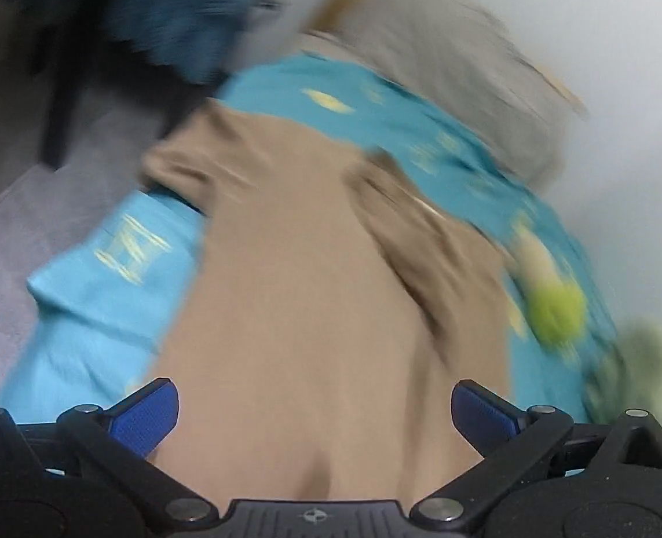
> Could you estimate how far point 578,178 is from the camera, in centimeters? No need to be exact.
134 cm
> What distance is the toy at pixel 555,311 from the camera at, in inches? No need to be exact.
25 in
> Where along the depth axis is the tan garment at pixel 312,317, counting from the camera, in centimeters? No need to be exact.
33 cm
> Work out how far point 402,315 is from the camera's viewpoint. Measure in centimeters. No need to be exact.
39 cm
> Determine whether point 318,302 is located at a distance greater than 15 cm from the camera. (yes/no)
Yes
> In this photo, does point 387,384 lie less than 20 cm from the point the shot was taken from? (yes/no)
No
